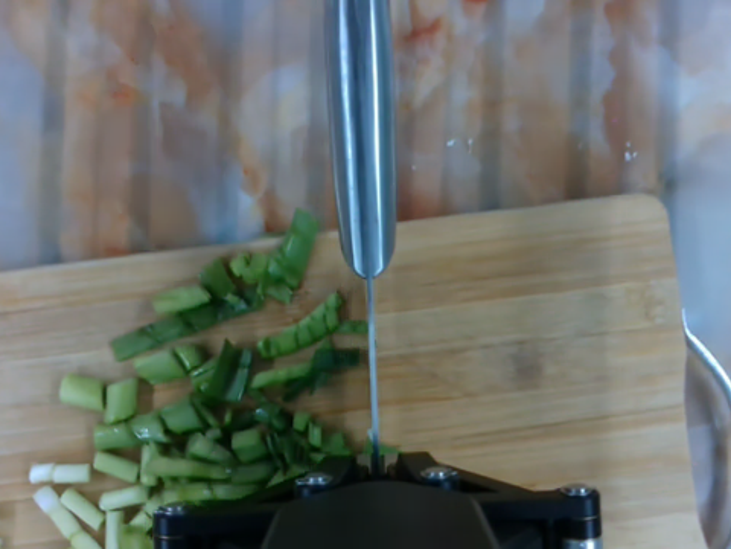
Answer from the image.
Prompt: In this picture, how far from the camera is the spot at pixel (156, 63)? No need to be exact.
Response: approximately 323 millimeters

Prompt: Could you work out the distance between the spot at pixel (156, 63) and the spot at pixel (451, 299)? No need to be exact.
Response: approximately 174 millimeters

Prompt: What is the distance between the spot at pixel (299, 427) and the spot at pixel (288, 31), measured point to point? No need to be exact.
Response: approximately 180 millimeters

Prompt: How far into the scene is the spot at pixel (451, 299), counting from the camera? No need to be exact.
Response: approximately 299 millimeters

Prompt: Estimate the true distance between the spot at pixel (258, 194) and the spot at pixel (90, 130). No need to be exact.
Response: approximately 82 millimeters

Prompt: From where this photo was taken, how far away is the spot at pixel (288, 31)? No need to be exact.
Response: approximately 322 millimeters

